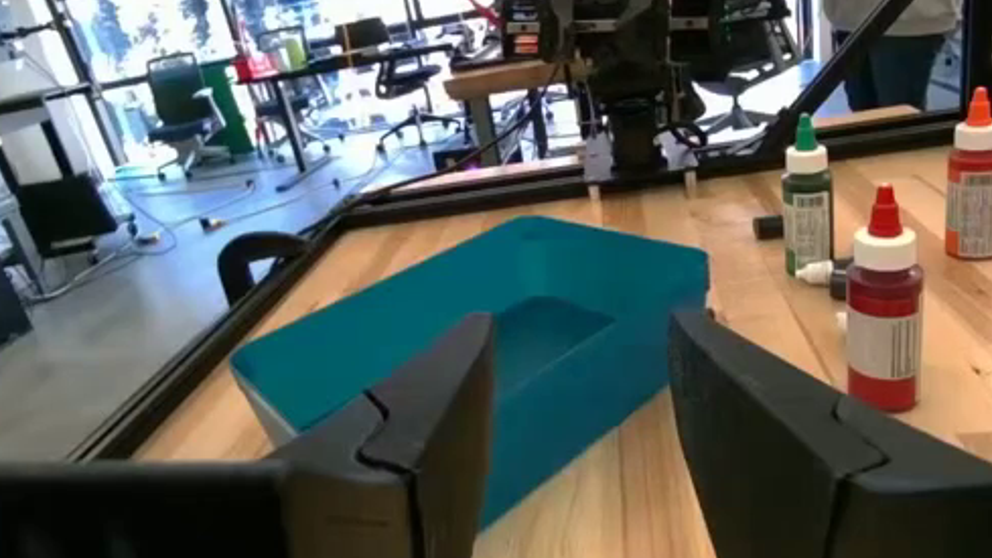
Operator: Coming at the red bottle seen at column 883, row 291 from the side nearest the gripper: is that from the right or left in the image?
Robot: Left.
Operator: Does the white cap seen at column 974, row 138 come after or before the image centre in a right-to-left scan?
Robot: Before.
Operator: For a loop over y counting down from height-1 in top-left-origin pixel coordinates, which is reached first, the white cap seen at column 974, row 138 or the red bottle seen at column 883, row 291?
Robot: The red bottle.
